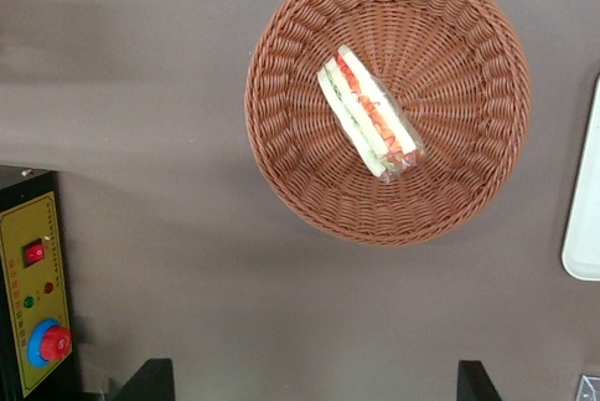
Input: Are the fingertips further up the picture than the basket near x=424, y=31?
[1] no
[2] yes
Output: [1]
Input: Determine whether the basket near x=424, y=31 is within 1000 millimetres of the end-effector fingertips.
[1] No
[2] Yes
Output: [2]
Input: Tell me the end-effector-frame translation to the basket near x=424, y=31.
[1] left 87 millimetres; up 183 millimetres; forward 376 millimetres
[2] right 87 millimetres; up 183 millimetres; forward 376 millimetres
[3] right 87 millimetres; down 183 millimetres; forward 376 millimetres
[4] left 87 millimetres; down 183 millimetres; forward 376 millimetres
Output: [2]
